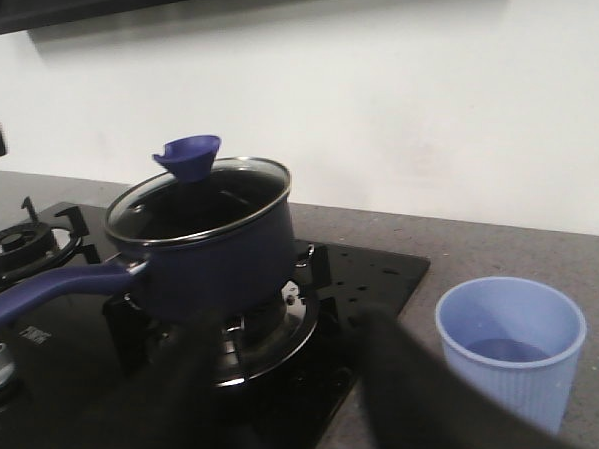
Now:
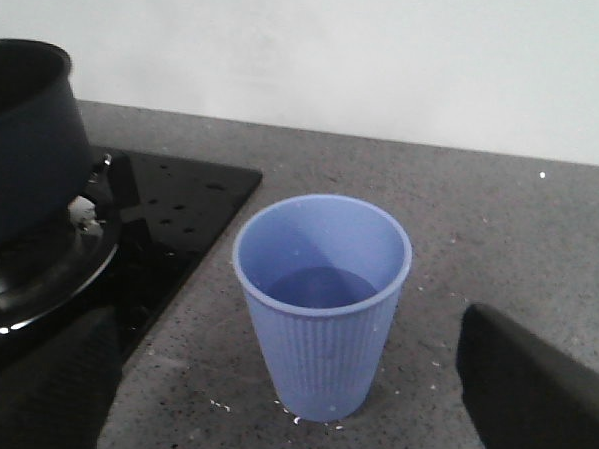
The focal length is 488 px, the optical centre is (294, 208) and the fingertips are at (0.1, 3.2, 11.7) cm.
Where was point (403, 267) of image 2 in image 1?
[579, 336]
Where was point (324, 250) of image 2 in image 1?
[504, 324]
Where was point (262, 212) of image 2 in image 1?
[452, 290]
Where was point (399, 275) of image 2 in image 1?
[577, 341]
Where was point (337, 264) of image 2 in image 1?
[515, 336]
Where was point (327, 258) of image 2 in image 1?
[506, 331]
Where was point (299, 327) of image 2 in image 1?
[495, 377]
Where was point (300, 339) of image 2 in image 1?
[496, 387]
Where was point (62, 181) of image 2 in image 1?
[282, 266]
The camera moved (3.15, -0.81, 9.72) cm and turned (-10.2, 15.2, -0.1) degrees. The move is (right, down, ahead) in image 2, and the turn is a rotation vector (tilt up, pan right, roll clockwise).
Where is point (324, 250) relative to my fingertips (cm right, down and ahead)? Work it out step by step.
Same point in image 1: (504, 324)
Lens distortion: small, but the shift is too small to rely on once the turn is undone
Depth by eye: about 27.3 cm
Right of the camera = (x - centre x) * depth / focal length = (324 - 294) * 27.3 / 488 = 1.7 cm
Down from the camera = (y - centre y) * depth / focal length = (250 - 208) * 27.3 / 488 = 2.3 cm
Offset = (right, down, depth) - fingertips = (1.7, 2.3, 27.3) - (0.1, 3.2, 11.7) = (1.6, -0.9, 15.6) cm
Between the fingers? no
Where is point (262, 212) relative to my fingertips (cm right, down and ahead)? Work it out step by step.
Same point in image 1: (452, 290)
Lens distortion: small
Corrected for the turn = (452, 290) rotated by (10.2, -15.2, 0.1) degrees = (316, 200)
Shift in x = 316 - 262 = 54 px
Pixels from centre = 316 - 294 = 22 px
Depth = (focal length * move right - pixels from centre * move ahead) / shift = (488 * 3.15 - 22 * 9.72) / 54 = (1537.2 - 213.84) / 54 = 1323.36 / 54 = 24.5 cm
Right of the camera = (x - centre x) * depth / focal length = (262 - 294) * 24.5 / 488 = -1.6 cm
Down from the camera = (y - centre y) * depth / focal length = (212 - 208) * 24.5 / 488 = 0.2 cm
Offset = (right, down, depth) - fingertips = (-1.6, 0.2, 24.5) - (0.1, 3.2, 11.7) = (-1.7, -3.0, 12.8) cm
Between the fingers? no
